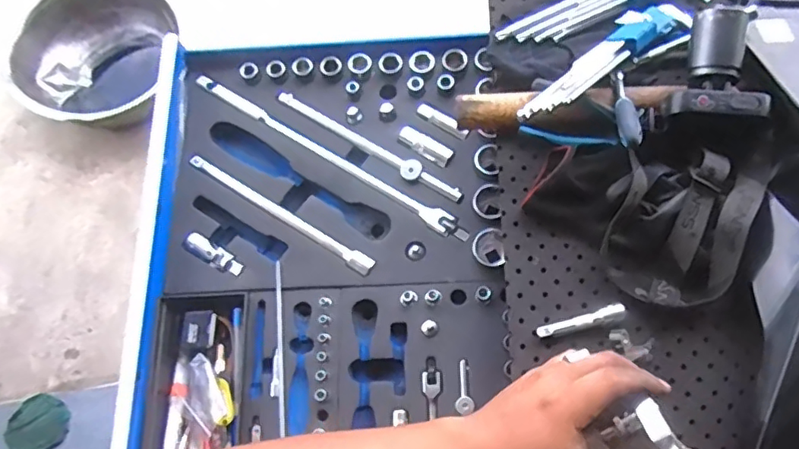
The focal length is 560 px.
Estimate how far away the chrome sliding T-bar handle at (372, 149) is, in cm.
63.5
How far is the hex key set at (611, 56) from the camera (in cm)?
51.3
